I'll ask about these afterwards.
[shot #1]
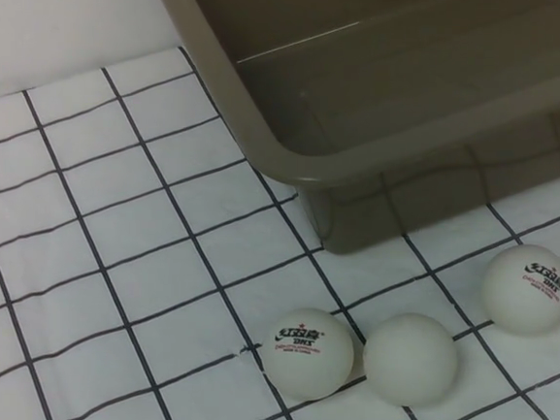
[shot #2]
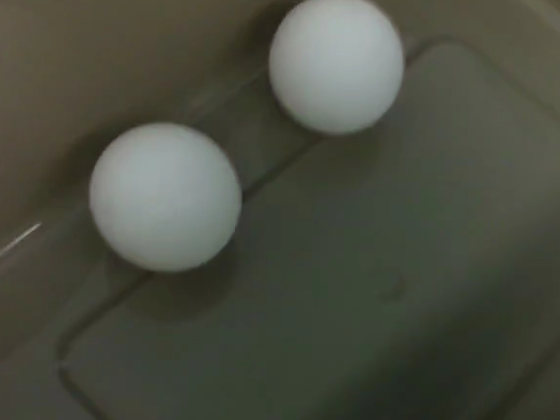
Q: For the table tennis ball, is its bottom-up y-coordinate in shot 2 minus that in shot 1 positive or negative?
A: positive
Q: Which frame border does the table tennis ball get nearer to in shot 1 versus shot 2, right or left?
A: right
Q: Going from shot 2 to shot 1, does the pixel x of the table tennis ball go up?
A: yes
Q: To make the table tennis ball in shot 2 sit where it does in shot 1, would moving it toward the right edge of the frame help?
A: yes
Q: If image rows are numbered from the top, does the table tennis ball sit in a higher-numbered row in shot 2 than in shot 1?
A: no
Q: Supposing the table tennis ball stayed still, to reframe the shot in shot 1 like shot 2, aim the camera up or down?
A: down
